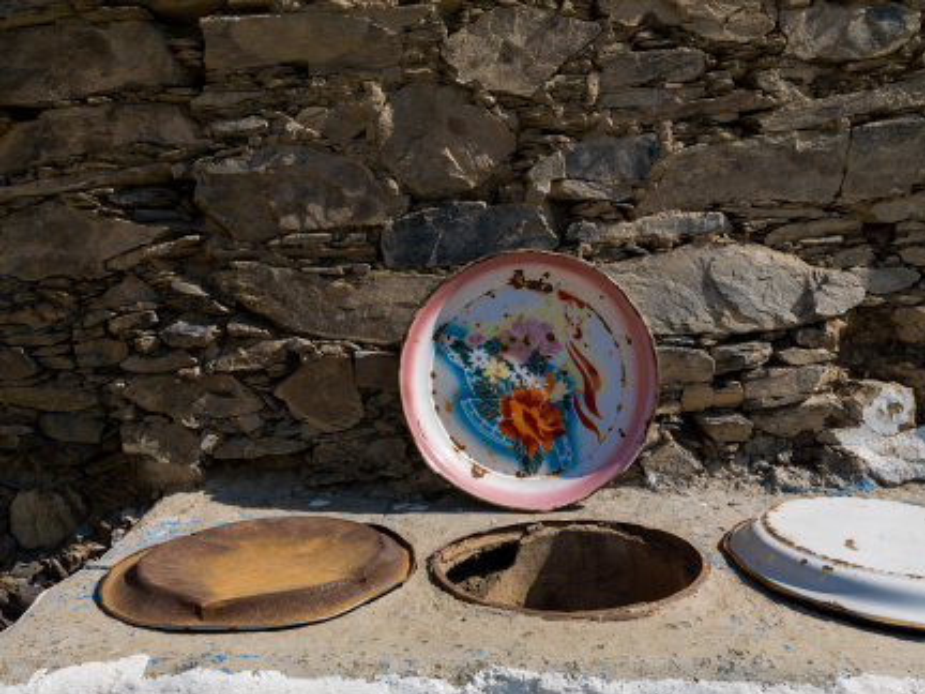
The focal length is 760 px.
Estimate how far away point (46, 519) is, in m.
2.578
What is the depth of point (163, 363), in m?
2.461
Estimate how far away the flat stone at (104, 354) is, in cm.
249.0
